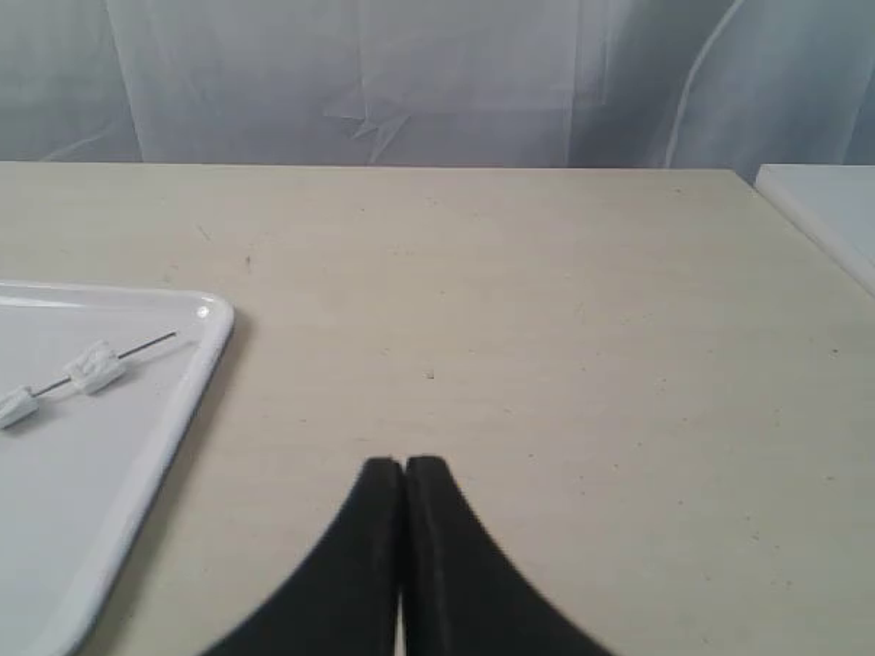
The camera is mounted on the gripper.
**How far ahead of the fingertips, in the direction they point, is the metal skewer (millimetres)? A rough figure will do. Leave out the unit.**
310

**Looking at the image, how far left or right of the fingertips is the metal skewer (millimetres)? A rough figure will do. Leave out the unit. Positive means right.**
-142

